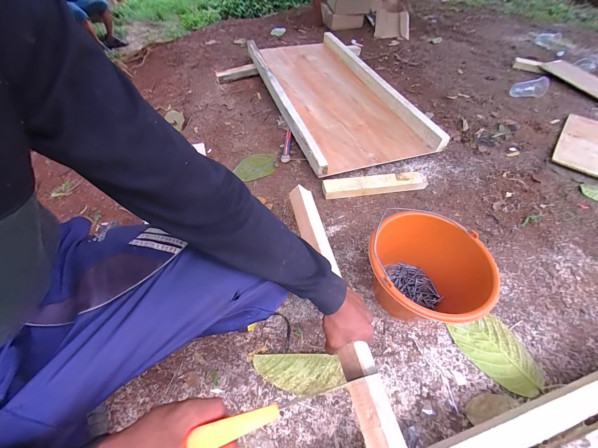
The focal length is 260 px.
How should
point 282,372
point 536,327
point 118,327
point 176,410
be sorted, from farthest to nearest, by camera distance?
point 536,327 → point 282,372 → point 118,327 → point 176,410

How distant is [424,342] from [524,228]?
54.1 cm

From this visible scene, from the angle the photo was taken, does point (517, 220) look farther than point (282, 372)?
Yes

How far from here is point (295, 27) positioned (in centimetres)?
190.6

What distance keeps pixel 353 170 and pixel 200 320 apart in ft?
2.31

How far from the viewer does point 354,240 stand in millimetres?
741

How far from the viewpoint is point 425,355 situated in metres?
0.56

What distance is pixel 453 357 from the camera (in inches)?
22.14

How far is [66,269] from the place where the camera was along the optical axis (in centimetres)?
35.7

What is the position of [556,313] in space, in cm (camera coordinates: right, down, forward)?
(63.1, 21.9, 62.7)

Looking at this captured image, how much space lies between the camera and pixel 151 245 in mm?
382

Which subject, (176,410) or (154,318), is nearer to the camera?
(176,410)

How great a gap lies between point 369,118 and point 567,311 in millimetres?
863

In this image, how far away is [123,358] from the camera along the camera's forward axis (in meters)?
0.33

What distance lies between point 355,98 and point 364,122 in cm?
16.4

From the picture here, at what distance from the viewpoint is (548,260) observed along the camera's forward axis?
71.9cm

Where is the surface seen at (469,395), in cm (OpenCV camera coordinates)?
(34.6, 34.7, 51.9)

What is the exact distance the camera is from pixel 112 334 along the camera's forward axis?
0.33 metres

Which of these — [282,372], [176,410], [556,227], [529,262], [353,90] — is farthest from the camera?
[353,90]

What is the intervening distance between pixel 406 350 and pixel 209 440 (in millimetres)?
465

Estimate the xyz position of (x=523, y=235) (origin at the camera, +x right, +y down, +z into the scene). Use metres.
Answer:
(0.684, 0.035, 0.780)

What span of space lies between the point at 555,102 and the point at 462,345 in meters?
1.44

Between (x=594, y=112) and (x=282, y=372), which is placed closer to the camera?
(x=282, y=372)
